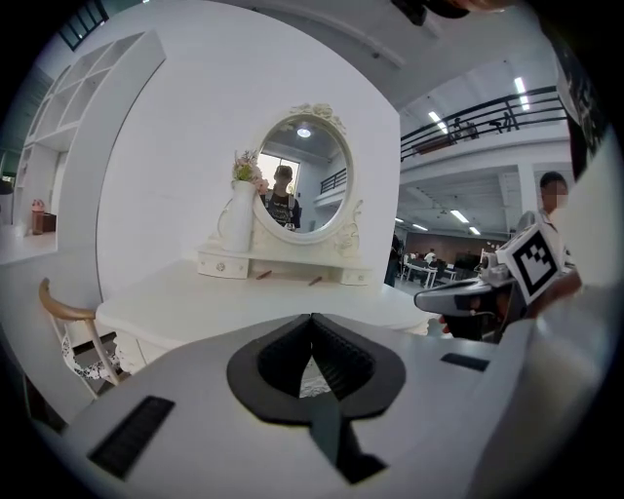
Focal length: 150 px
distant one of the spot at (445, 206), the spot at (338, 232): the spot at (445, 206)
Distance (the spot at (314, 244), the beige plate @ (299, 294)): not found
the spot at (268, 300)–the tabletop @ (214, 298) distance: 5in
